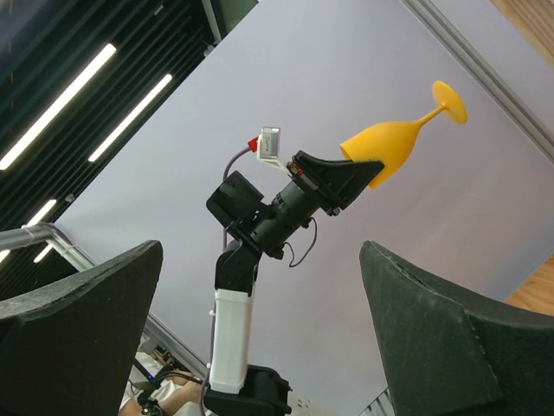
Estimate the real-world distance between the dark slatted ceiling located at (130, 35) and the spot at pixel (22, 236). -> 2.11 m.
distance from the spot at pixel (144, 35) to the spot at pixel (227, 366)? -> 2.63 m.
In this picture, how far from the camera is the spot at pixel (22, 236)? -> 0.70 m.
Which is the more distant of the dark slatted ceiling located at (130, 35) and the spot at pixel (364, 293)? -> The dark slatted ceiling located at (130, 35).
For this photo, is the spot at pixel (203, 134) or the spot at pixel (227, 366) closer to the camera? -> The spot at pixel (227, 366).
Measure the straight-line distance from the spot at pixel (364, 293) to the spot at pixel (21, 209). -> 3.13 m.
